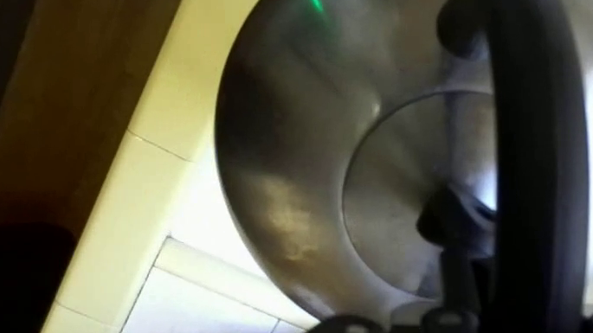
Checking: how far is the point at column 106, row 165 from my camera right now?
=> 1444 mm
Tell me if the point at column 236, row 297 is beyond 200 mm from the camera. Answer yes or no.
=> Yes
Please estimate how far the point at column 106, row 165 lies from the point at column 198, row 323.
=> 996 mm
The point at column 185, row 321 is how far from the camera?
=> 514 mm
